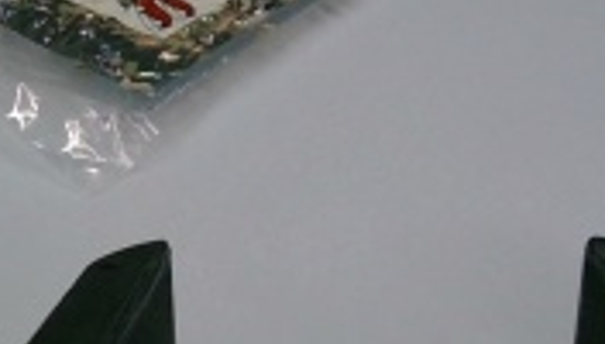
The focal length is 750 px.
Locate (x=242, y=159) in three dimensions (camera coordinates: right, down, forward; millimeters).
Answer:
(-25, -4, 309)

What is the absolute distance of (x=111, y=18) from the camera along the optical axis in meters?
0.375

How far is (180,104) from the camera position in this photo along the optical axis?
1.109 ft

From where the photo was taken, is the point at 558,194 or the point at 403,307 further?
the point at 558,194

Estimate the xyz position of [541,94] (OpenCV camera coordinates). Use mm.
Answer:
(106, -34, 333)

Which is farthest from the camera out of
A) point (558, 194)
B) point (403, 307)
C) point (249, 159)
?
point (249, 159)

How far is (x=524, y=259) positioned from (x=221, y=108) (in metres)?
0.150

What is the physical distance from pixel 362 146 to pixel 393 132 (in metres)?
0.016

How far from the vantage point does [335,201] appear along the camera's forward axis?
0.288 metres

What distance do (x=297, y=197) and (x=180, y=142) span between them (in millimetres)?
62

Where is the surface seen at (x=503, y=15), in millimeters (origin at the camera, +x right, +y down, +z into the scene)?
(103, -79, 388)

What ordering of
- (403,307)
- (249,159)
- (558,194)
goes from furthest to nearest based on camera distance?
(249,159), (558,194), (403,307)

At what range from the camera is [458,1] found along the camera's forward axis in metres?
0.401

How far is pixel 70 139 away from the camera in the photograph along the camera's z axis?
32.3cm

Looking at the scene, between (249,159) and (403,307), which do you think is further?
(249,159)

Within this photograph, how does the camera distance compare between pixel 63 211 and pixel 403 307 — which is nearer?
pixel 403 307

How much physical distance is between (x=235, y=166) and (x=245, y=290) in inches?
2.63

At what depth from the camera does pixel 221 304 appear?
251mm

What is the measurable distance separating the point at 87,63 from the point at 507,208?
201mm

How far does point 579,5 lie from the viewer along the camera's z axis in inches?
15.47

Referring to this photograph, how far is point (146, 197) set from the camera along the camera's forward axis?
29.4 cm

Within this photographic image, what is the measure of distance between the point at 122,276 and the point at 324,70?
0.274m

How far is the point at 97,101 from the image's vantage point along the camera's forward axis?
33.8 centimetres
